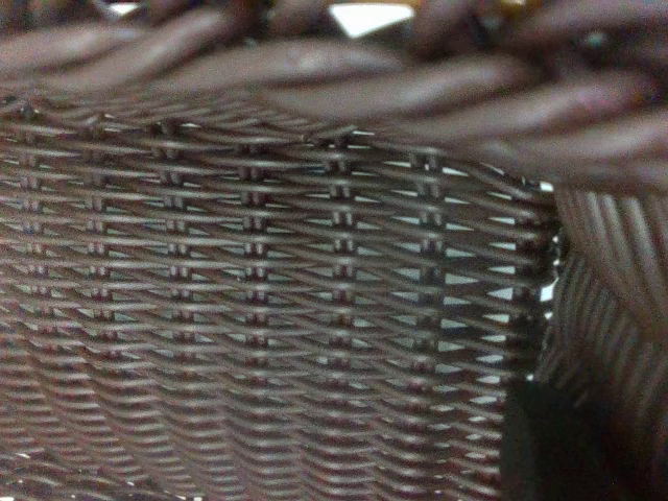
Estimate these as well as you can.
[INFO] less depth (pixel (355, 227) vs pixel (272, 425)): pixel (355, 227)
[INFO] measured depth of pixel (341, 430) (inches): 7.5
[INFO] pixel (514, 281) observed depth (inches): 6.4
[INFO] distance pixel (341, 430) to pixel (272, 425) (inches): 0.9
